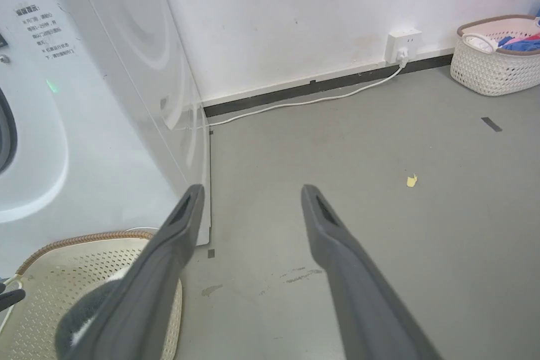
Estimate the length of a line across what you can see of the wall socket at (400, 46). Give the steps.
Real size ≈ 11.2 cm
Opposite edges: (386, 48), (420, 44)
Size in the image = sqrt((420 - 386)^2 + (48 - 44)^2) = 34 px
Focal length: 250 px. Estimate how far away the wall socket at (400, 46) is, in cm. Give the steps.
Depth = focal length * real size / size in the image = 250 * 11.2 / 34 = 82.4 cm
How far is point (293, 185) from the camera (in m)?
0.647
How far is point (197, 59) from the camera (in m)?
0.761
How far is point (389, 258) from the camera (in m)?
0.482
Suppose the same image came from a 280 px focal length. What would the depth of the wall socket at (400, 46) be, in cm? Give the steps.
Depth = focal length * real size / size in the image = 280 * 11.2 / 34 = 92.2 cm
